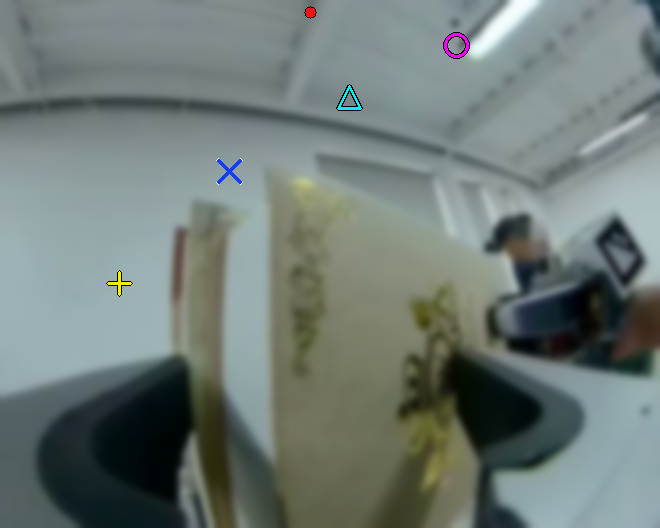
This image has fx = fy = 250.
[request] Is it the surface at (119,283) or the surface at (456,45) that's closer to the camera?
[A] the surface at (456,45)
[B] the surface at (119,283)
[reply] [B]
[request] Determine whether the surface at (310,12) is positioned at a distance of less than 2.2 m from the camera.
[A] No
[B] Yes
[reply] [B]
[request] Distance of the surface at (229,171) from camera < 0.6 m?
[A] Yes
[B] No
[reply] [B]
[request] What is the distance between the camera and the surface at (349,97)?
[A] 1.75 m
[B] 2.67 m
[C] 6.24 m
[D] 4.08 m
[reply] [A]
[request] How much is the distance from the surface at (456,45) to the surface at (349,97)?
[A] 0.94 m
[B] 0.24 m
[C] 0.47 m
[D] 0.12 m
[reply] [A]
